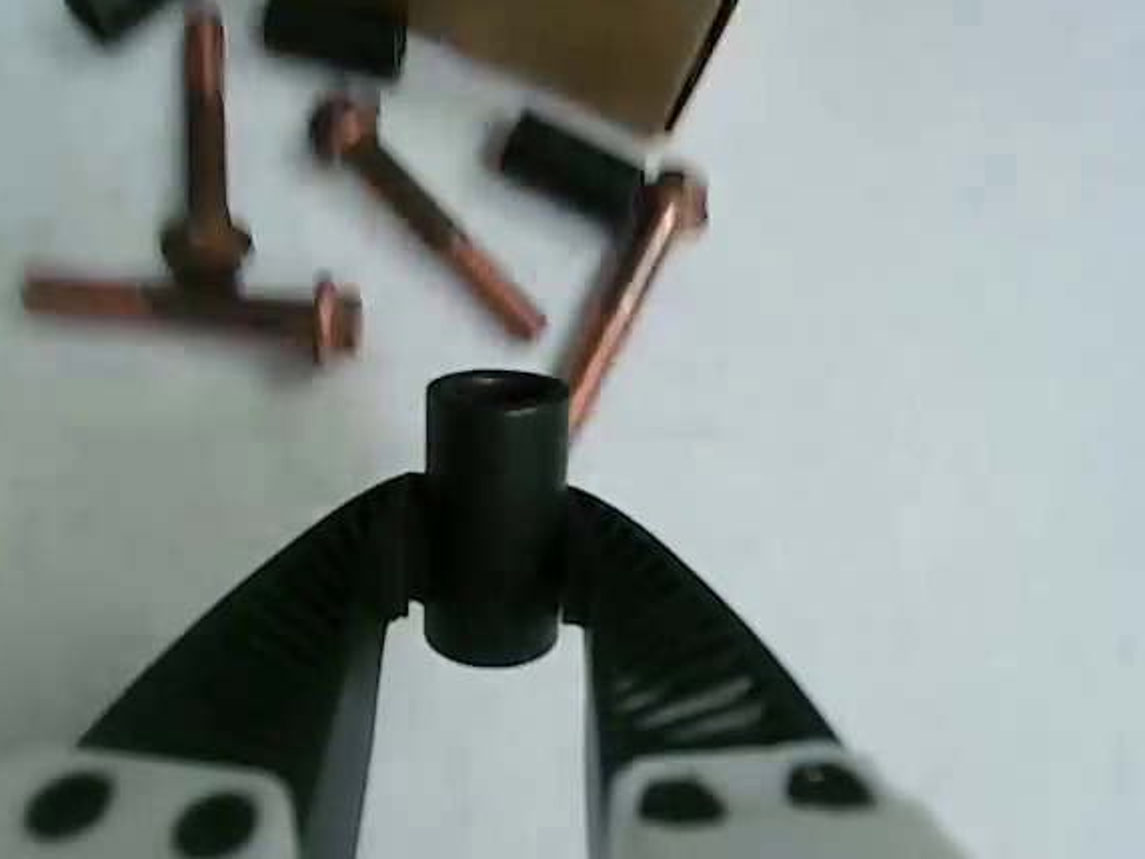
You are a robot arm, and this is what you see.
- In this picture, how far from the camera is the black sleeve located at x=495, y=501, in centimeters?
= 12.4
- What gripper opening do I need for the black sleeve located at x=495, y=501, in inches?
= 0.7
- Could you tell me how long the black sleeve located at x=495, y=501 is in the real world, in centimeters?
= 4.3
